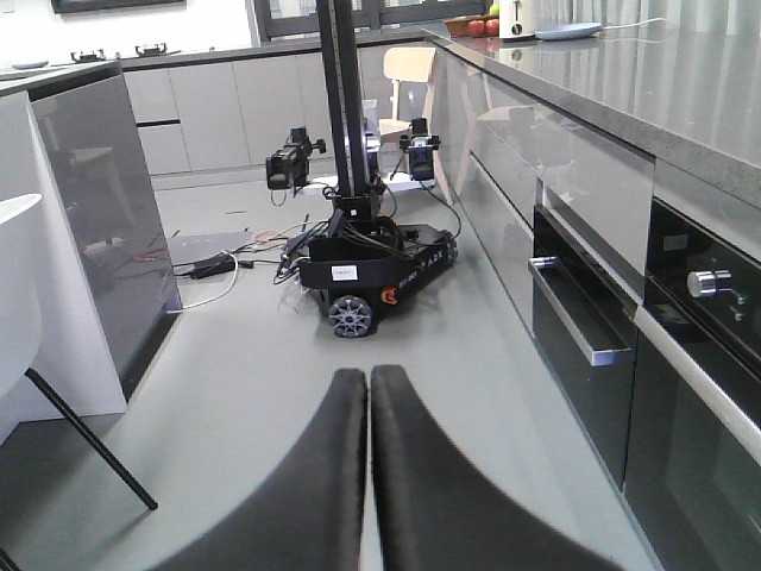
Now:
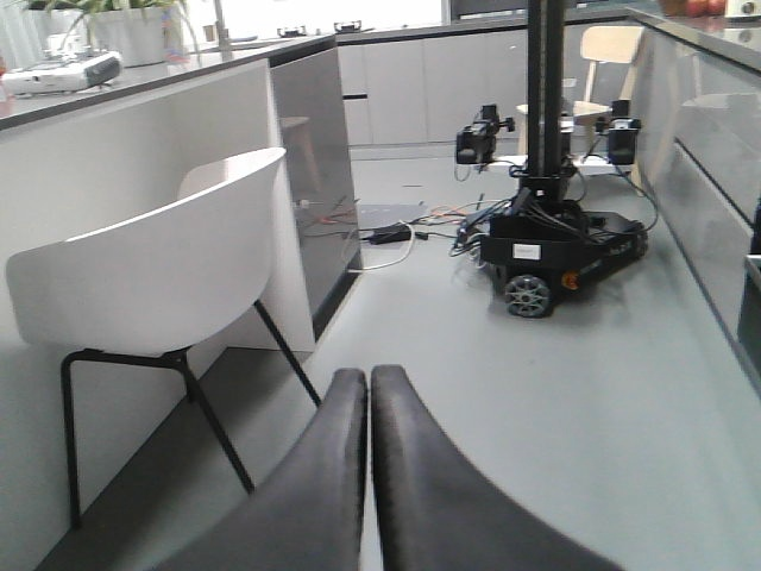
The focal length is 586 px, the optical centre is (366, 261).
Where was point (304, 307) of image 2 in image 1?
[108, 362]
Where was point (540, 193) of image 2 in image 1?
[353, 212]
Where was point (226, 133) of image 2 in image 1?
out of view
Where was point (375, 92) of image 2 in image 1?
[187, 116]
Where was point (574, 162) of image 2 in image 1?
[384, 179]
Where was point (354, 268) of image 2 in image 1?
[173, 308]
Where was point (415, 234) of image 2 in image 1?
[239, 264]
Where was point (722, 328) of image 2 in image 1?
[522, 323]
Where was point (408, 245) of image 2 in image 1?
[232, 276]
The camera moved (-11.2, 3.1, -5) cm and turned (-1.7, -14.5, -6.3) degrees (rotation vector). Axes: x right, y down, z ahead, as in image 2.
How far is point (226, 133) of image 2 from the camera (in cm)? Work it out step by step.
Match in image 1: out of view, so can't triangulate
Estimated depth ≈ 165.0 cm
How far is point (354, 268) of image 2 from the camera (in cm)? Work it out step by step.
Match in image 1: (173, 308)
Lens distortion: small
Corrected for the turn = (173, 308) rotated by (1.7, 14.5, 6.3) degrees = (325, 276)
Shift in x = 325 − 354 = -29 px
Pixels from centre = 325 − 366 = -41 px
Depth = (focal length × move right − pixels from centre × move ahead) ÷ shift = (586 × (-11.2) − (-41) × (-5)) ÷ (-29) = (-6563.2 − 205) ÷ (-29) = -6768.2 ÷ (-29) = 233.4 cm
